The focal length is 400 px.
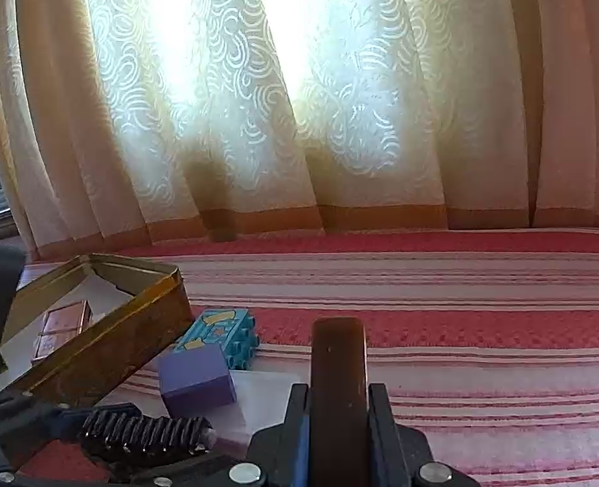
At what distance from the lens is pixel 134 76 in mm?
447

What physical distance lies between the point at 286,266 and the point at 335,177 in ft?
0.42

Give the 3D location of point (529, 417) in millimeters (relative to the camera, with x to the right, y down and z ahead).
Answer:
(128, 95, 180)

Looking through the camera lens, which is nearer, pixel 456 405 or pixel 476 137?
pixel 456 405

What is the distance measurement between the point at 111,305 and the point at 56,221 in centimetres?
31.3

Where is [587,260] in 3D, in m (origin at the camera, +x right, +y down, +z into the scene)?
(0.296, 0.009, 0.335)

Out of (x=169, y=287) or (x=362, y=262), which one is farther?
(x=362, y=262)

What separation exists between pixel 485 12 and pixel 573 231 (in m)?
0.28

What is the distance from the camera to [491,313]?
0.929ft

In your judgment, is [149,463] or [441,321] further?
[441,321]

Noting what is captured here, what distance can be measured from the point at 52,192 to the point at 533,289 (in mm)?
670

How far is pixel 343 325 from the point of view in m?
0.12

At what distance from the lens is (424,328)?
0.915 ft

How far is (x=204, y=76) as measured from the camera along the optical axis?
1.514ft

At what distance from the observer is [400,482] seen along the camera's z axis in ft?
0.23

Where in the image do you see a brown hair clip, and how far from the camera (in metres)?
(338, 430), 0.096 metres

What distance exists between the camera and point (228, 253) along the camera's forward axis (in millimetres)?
495

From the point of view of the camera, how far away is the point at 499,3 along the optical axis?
1.073ft
